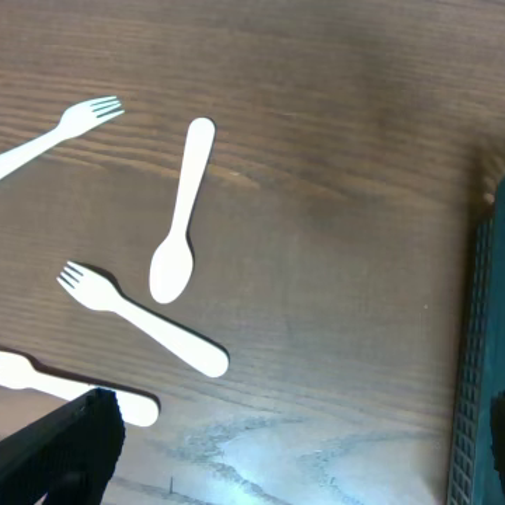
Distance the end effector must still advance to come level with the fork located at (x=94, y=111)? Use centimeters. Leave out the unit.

34.1

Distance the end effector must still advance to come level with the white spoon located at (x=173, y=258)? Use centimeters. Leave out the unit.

26.7

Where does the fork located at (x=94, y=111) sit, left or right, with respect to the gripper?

left

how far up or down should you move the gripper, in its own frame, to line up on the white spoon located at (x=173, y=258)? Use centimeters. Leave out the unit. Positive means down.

+9.9

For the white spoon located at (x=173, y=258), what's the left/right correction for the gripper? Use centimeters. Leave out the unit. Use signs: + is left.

+10.4

